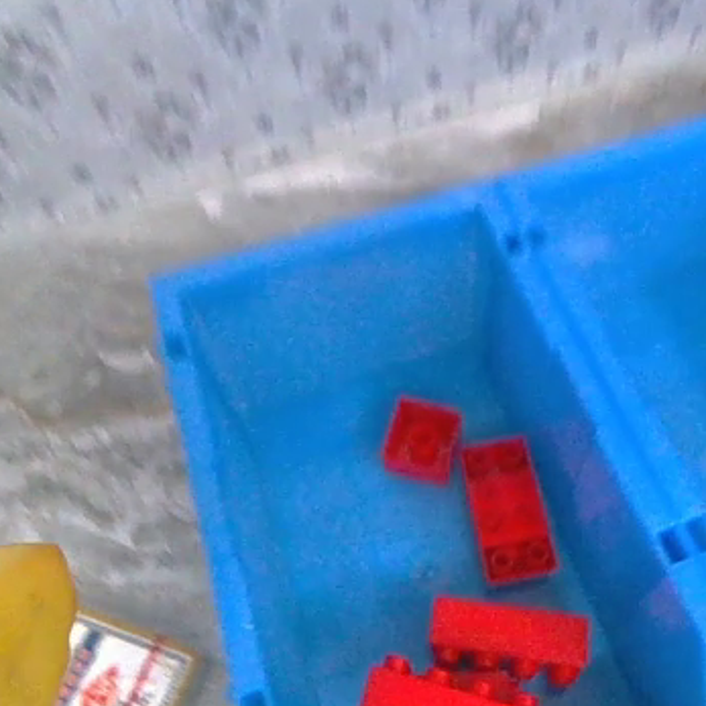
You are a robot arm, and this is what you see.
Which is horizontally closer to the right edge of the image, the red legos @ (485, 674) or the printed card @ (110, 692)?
the red legos
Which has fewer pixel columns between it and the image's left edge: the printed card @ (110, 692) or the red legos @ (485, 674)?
the printed card
